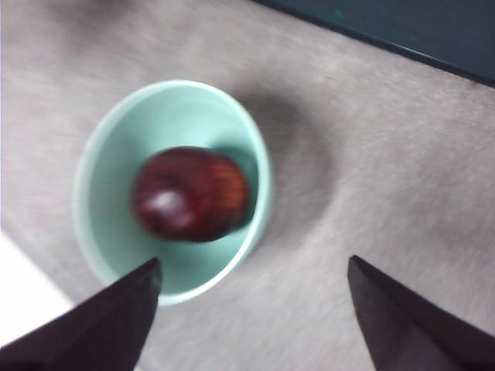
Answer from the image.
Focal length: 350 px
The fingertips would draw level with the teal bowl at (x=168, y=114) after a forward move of 0.116 metres.
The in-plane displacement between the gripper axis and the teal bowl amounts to 0.054 metres left and 0.034 metres up.
